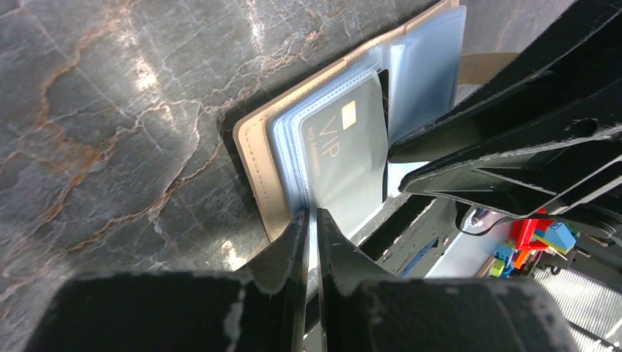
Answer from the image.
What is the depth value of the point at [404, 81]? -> 6.4 in
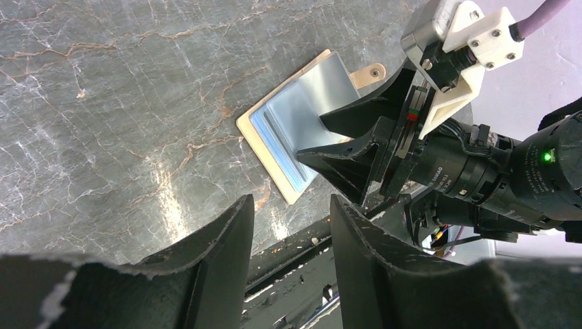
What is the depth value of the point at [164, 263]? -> 2.7 in
